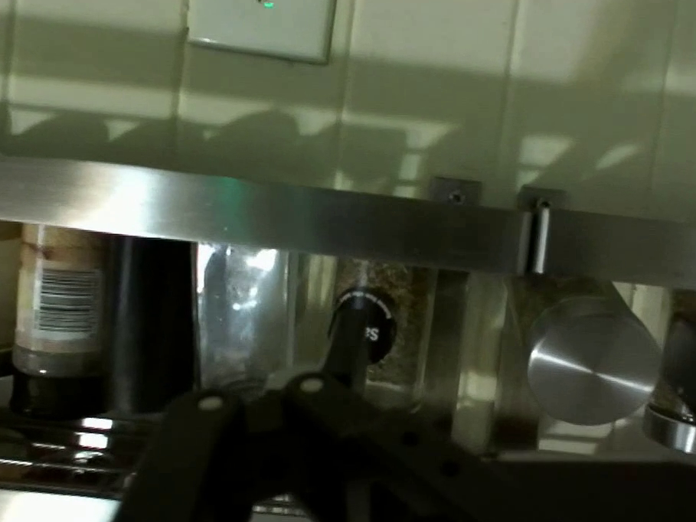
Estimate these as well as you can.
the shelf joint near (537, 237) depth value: 8.0 in
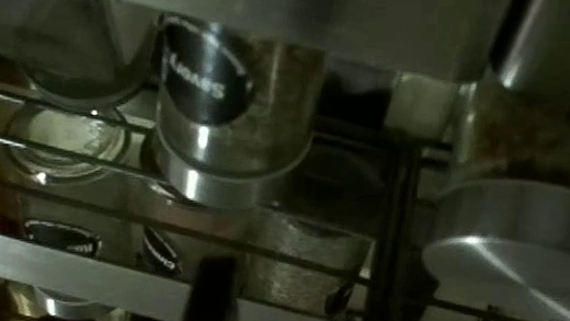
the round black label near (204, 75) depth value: 7.4 in
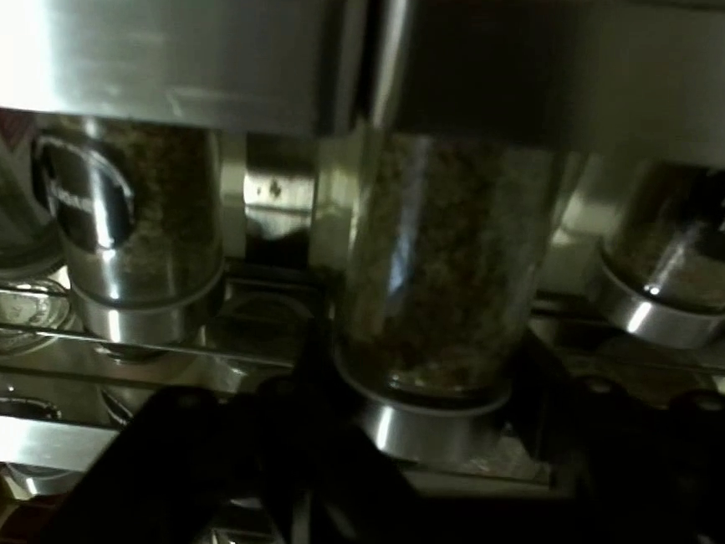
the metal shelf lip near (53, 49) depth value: 3.9 in
